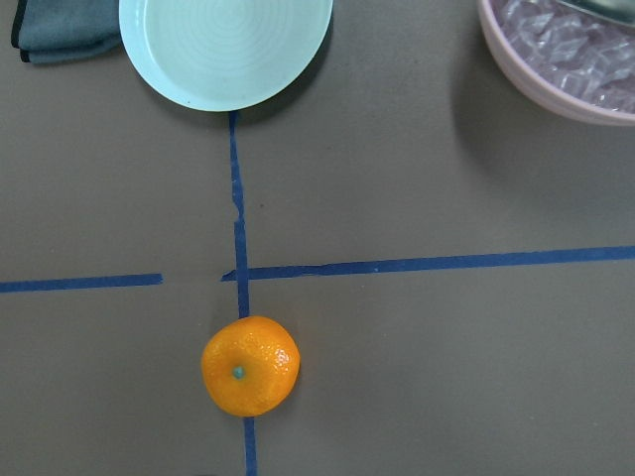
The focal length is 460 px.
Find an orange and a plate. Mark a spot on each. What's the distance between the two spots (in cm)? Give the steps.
Orange: at (250, 362), depth ≈ 33.3 cm
Plate: at (214, 55), depth ≈ 39.9 cm
Difference in the image plane ≈ 25.3 cm
Depth difference = 39.9 - 33.3 = 6.6 cm
Distance = √(difference in the image plane² + depth difference²) = √(25.3² + 6.6²) = 26.1 cm
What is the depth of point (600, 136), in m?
0.355
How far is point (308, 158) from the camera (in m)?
0.387
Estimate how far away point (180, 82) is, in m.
0.399
